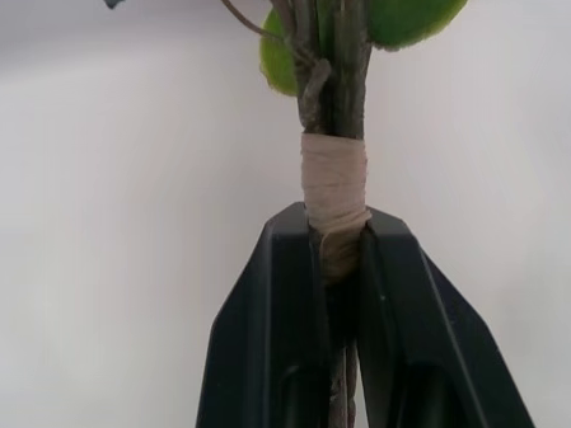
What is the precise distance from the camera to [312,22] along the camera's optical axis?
0.084 meters

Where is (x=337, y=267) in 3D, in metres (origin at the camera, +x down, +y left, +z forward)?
(0.009, -0.008, 0.083)

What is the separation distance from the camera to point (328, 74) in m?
0.082

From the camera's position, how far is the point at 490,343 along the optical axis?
2.65 inches

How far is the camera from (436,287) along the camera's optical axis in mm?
73

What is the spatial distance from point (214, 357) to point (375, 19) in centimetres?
6.1

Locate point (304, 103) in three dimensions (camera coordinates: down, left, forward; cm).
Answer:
(-1.9, -0.3, 8.5)

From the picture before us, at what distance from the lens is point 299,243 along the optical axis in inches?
3.06

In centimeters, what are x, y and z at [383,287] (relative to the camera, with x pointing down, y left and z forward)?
(1.1, -1.4, 7.2)

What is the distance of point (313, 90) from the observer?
82 mm

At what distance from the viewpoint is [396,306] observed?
0.069 m

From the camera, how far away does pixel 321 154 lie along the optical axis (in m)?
0.081

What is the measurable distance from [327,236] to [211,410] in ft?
0.108

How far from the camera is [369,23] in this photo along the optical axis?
0.277ft

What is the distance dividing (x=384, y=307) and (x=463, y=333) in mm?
11
